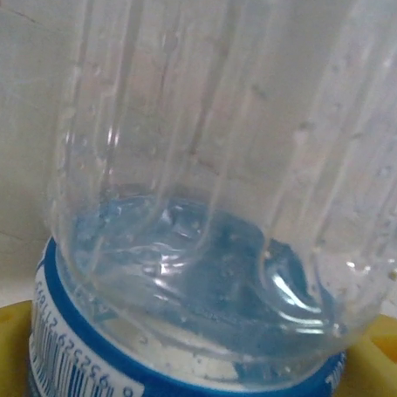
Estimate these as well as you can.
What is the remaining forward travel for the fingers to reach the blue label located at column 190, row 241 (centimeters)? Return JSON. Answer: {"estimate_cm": 0.5}
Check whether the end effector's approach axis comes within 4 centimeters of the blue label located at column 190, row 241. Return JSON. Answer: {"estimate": true}
